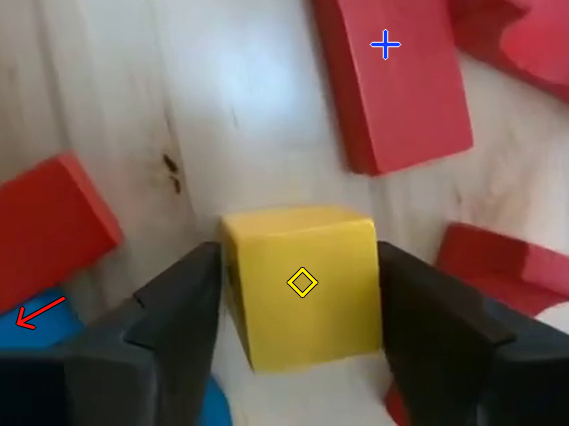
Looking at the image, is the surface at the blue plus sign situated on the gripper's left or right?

Right, no doubt.

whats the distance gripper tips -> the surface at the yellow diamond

Close to 2.2 cm.

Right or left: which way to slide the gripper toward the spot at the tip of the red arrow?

Left, no doubt.

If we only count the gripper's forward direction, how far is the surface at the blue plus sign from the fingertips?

That'd be 1.4 cm.

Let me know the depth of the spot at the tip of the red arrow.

Estimated at 9.5 cm.

